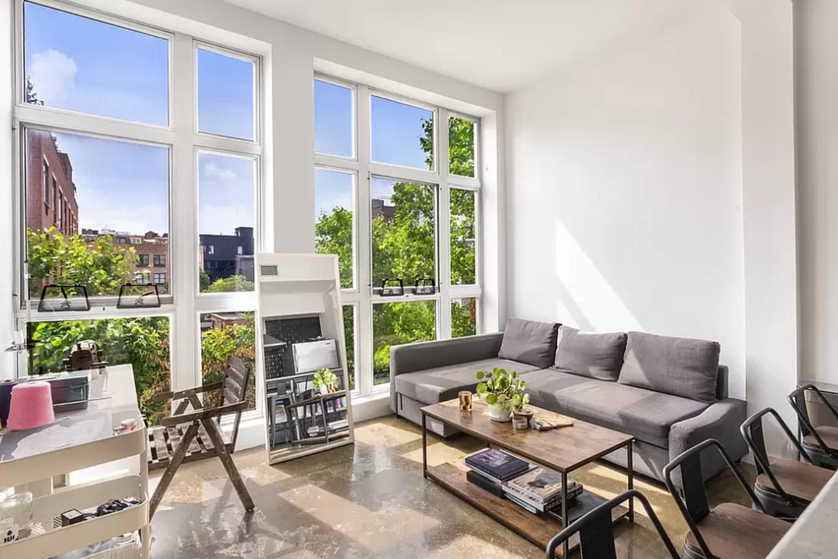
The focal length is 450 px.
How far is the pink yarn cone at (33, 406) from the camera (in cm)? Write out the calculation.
Opposite edges: (30, 381), (30, 429)
Real size ≈ 19.2 cm
Apparent size = 429 - 381 = 48 px
Distance from the camera = focal length · real size / apparent size = 450 · 19.2 / 48 = 180.0 cm
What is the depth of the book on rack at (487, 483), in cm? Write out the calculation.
Opposite edges: (466, 472), (504, 492)
Real size ≈ 28.1 cm
Apparent size = √((504 - 466)² + (492 - 472)²) = 43 px
Distance from the camera = focal length · real size / apparent size = 450 · 28.1 / 43 = 294.1 cm
